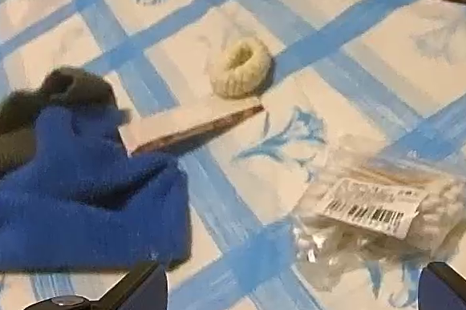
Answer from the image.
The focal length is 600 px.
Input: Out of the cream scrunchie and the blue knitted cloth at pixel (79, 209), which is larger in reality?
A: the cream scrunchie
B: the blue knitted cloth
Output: B
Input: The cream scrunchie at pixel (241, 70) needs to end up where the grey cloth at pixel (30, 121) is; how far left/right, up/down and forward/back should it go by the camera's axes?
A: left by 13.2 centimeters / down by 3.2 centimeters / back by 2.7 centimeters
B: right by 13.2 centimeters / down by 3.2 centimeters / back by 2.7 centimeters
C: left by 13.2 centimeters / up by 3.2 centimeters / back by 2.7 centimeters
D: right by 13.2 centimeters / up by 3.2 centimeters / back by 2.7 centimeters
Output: A
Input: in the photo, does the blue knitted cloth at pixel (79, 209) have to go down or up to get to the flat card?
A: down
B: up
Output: B
